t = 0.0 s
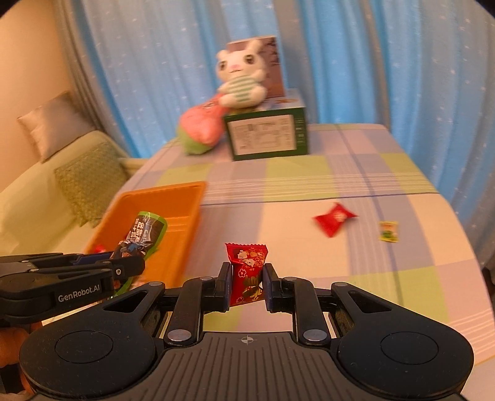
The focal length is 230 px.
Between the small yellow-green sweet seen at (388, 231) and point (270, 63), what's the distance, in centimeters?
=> 51.2
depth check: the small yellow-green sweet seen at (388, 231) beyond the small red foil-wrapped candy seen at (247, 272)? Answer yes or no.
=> yes
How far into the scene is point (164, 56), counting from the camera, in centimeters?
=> 84.8
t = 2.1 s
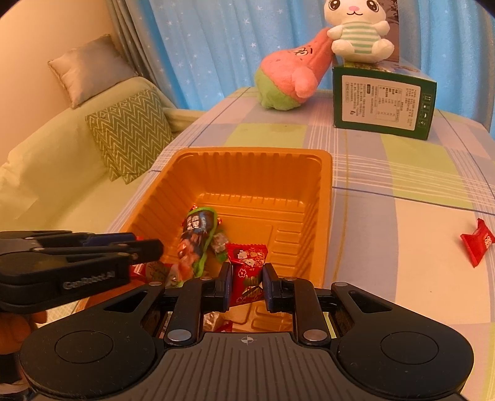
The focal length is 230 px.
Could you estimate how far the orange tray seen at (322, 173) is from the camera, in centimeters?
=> 23.9
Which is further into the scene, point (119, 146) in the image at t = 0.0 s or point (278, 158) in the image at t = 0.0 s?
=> point (119, 146) in the image at t = 0.0 s
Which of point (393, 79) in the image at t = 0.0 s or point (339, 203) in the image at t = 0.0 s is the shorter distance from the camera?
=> point (339, 203) in the image at t = 0.0 s
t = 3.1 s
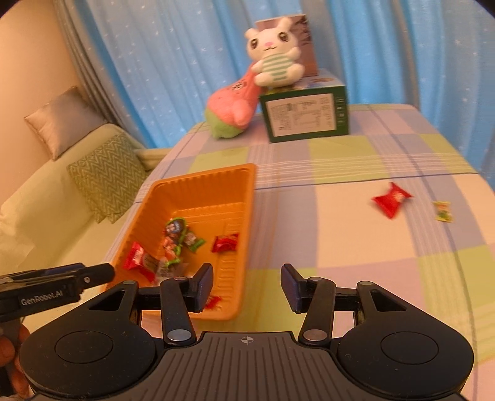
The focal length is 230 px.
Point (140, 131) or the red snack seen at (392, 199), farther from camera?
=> point (140, 131)
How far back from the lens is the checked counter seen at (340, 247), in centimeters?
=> 30.8
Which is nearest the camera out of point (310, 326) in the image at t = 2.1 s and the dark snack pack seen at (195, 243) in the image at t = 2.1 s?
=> point (310, 326) in the image at t = 2.1 s
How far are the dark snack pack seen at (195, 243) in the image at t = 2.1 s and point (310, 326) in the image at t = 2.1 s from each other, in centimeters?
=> 18.6
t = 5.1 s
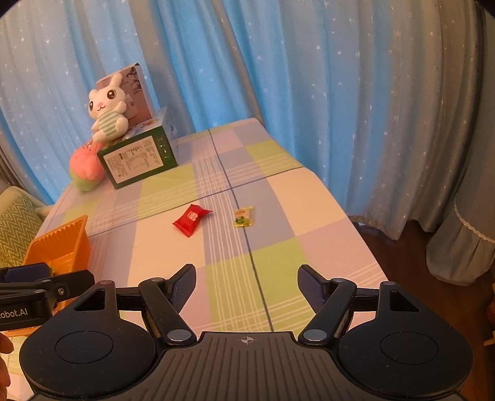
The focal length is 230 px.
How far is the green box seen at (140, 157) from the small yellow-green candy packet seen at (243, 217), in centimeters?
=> 35.8
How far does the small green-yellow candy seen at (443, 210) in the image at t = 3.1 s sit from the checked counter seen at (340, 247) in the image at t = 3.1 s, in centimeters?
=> 19.5
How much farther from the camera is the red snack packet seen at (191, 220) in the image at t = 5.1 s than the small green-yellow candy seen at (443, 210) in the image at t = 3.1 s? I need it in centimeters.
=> 13.7
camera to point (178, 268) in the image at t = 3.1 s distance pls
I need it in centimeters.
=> 33.2
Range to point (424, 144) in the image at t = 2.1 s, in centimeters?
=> 33.5
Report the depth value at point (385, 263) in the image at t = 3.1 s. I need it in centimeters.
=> 26.7
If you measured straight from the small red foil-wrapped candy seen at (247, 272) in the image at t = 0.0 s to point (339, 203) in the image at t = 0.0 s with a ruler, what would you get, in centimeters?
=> 29.4
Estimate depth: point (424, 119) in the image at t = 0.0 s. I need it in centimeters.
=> 60.2
